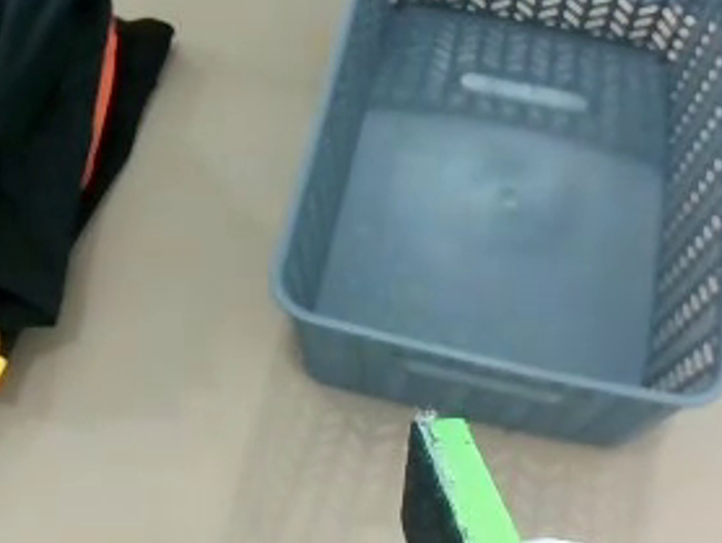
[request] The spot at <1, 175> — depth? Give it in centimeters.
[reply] 49.5 cm
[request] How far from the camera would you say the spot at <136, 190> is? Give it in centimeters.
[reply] 59.3 cm
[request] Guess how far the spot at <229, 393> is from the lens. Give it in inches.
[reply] 21.4 in
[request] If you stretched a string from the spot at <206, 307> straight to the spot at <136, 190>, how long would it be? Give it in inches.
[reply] 3.7 in
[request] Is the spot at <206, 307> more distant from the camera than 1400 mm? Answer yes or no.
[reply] no
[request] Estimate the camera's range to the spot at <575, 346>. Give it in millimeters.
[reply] 559 mm
